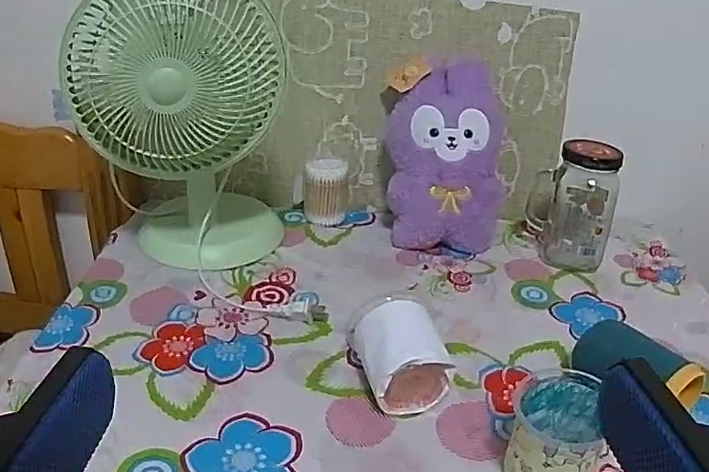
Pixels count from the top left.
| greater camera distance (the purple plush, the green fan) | purple plush |
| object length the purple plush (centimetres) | 21 |
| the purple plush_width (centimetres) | 13 |
